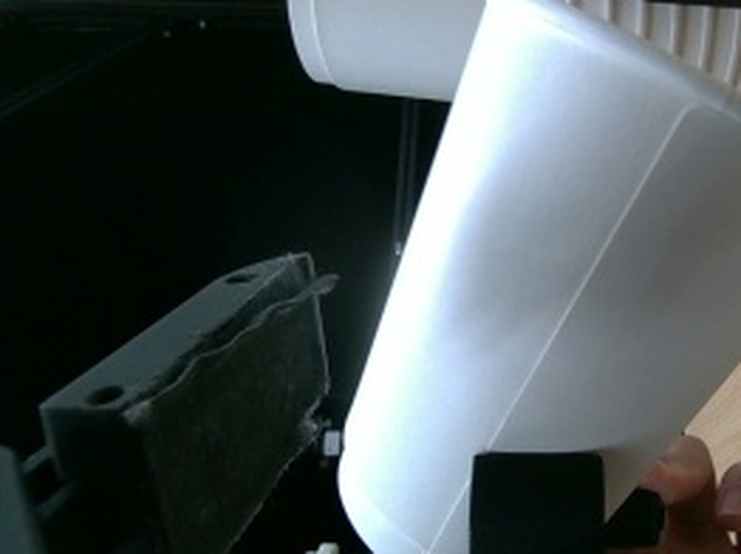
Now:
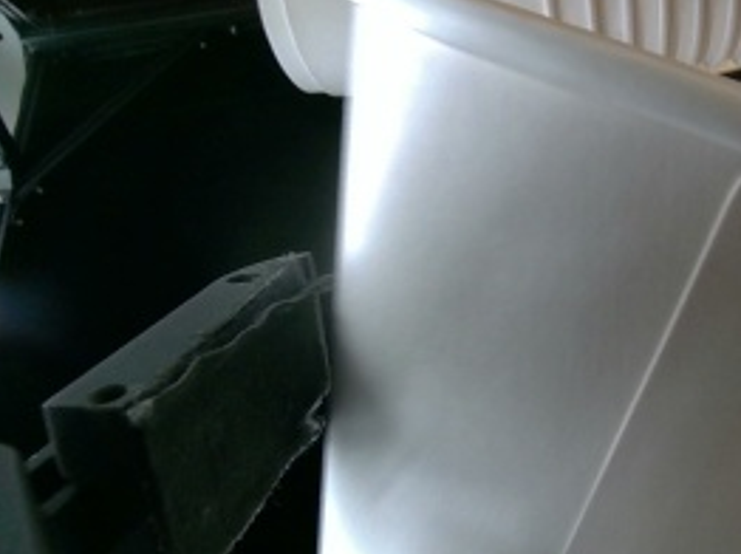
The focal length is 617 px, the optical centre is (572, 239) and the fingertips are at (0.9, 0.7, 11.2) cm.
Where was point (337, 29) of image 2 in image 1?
[361, 26]
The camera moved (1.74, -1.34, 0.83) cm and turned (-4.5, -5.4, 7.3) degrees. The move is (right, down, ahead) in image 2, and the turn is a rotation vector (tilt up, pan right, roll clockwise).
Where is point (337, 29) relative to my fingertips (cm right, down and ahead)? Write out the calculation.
Match in image 1: (361, 26)
Lens distortion: small
With the camera's turn undone = (361, 26) rotated by (4.5, 5.4, -7.3) degrees = (391, 3)
Parallax in x = 391 - 337 = 54 px
Pixels from centre = 391 - 572 = -181 px
Depth = (focal length · move right - pixels from centre · move ahead) / parallax = (617 · 1.74 - (-181) · 0.83) / 54 = (1073.58 - (-150.23)) / 54 = 1223.81 / 54 = 22.7 cm
Right of the camera = (x - centre x) · depth / focal length = (337 - 572) · 22.7 / 617 = -8.6 cm
Down from the camera = (y - centre y) · depth / focal length = (29 - 239) · 22.7 / 617 = -7.7 cm
From the fingertips = (right, down, depth) - fingertips = (-8.6, -7.7, 22.7) - (0.9, 0.7, 11.2) = (-9.5, -8.4, 11.5) cm
Would the fingertips close on that exact spot? no
